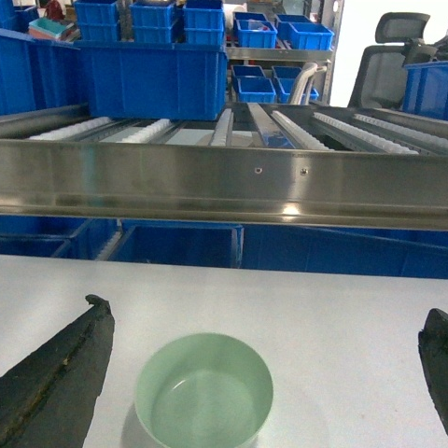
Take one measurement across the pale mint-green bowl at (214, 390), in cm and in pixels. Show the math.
True size ≈ 12.1 cm
Edges: (136, 390), (273, 390)
Apparent size = 273 - 136 = 137 px
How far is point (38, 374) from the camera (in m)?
0.071
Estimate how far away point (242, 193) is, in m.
0.488
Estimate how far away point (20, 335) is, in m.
0.435
